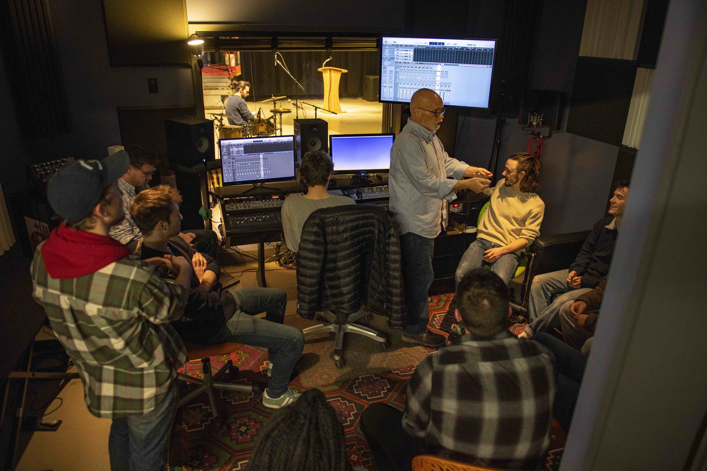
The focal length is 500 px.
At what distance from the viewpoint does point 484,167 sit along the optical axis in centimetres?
488

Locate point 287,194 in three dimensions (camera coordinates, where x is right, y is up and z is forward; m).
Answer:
(-0.52, 0.32, 3.91)

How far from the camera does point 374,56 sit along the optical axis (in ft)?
46.8

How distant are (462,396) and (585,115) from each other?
293 cm

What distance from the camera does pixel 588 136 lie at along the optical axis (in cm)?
362

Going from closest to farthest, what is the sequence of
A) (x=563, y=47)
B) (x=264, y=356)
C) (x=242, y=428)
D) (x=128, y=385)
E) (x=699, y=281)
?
(x=699, y=281) < (x=128, y=385) < (x=242, y=428) < (x=264, y=356) < (x=563, y=47)

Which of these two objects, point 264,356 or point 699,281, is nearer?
point 699,281

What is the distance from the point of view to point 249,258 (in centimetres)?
450

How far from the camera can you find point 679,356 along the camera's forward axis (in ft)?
2.62

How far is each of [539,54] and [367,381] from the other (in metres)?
3.15

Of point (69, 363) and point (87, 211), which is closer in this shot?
point (87, 211)

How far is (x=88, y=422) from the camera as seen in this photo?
8.46 feet

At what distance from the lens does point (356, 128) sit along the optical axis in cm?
977

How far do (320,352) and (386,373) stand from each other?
45 cm

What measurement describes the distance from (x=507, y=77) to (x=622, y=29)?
109cm

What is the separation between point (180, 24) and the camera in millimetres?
4087

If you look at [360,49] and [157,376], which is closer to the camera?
[157,376]

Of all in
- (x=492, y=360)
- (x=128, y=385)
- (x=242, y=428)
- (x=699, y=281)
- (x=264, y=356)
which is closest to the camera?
(x=699, y=281)

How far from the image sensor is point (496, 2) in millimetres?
4390

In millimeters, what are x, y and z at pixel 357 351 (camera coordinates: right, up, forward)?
(25, -743, 3194)

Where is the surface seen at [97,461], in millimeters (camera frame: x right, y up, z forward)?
(-1208, -1068, 2355)

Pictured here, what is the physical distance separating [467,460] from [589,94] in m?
3.01

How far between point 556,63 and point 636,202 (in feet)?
12.6
